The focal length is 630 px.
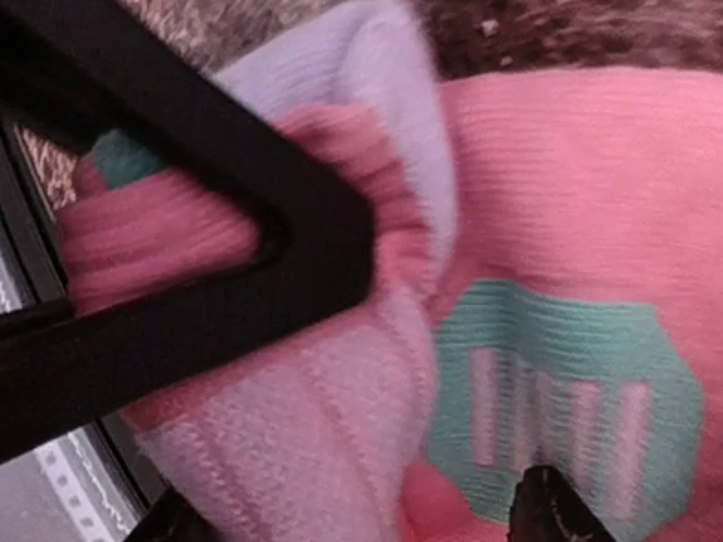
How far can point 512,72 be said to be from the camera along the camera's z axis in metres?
0.09

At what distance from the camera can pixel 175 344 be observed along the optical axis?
0.07 metres

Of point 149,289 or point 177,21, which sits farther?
point 177,21

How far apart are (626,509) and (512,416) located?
0.02 m

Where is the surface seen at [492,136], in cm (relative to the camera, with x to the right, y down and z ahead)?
(1.8, -1.8, 8.4)

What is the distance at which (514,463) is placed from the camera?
0.09 meters

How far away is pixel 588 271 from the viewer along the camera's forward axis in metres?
0.08

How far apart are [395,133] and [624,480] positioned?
59 mm

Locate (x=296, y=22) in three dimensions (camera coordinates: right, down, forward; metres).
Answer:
(-0.013, -0.047, 0.114)

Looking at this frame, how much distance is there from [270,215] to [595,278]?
0.04 metres

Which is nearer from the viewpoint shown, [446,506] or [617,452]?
[617,452]

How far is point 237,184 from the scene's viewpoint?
0.07 meters

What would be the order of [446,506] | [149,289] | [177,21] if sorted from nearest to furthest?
[149,289]
[446,506]
[177,21]

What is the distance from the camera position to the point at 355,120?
8.1 cm

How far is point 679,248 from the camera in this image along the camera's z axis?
73 millimetres

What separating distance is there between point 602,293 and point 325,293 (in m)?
0.04

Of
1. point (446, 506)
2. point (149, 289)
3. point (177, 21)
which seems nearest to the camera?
point (149, 289)

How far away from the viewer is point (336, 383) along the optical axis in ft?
0.26

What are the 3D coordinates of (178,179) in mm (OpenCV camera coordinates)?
(-22, -11, 72)

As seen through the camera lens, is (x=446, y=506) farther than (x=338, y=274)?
Yes

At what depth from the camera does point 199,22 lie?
0.13 metres

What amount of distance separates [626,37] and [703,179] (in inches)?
0.98
